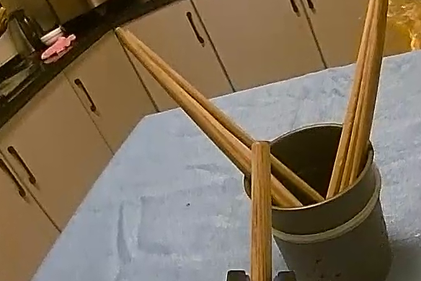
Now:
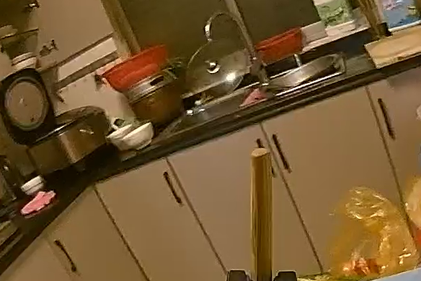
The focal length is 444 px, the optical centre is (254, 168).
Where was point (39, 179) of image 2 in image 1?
[59, 29]
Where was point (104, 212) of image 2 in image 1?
[124, 53]
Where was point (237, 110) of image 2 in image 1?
out of view
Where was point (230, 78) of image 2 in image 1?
out of view
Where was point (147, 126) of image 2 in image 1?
out of view
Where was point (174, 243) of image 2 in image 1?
[195, 86]
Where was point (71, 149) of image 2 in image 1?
out of view
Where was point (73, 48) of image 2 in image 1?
out of view
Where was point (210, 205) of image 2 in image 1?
[232, 45]
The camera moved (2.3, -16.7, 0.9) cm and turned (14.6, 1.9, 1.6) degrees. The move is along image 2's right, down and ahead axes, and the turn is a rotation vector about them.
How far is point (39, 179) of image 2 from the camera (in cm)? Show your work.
In image 1: (59, 29)
Lens distortion: too large to triangulate
Estimated depth ≈ 172.0 cm
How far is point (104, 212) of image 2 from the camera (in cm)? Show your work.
In image 1: (124, 53)
Lens distortion: too large to triangulate
Estimated depth ≈ 168.9 cm
